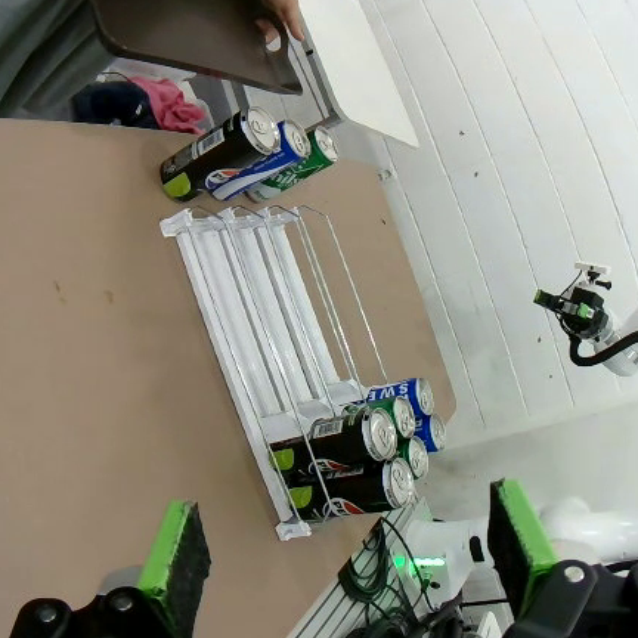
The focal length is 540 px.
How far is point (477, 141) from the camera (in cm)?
205.5
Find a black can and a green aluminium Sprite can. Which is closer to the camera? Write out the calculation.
Black can: at (374, 486), depth ~ 52.8 cm
Green aluminium Sprite can: at (398, 405), depth ~ 60.5 cm
Comparison: 52.8 < 60.5
Answer: black can
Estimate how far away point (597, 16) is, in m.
1.718
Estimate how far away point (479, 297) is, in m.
2.172
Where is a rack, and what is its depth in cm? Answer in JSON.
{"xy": [239, 256], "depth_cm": 63.9}
